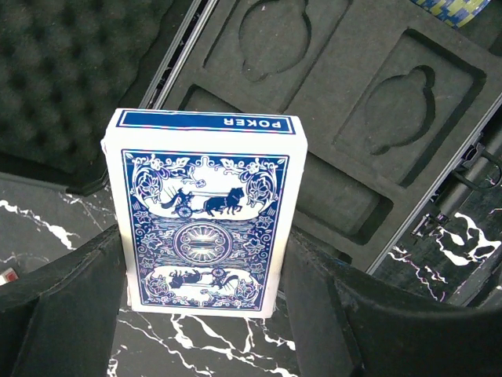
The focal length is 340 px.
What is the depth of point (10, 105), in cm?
20.9
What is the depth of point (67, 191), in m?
0.238
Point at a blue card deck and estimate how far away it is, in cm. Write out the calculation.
Pixel: (206, 166)
Edge pixels: (116, 210), (292, 217)
Apparent size = √((292 − 116)² + (217 − 210)²) = 176 px
Real size ≈ 6.3 cm
Distance from the camera = focal length × real size / apparent size = 340 × 6.3 / 176 = 12.2 cm
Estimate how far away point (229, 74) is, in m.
0.246
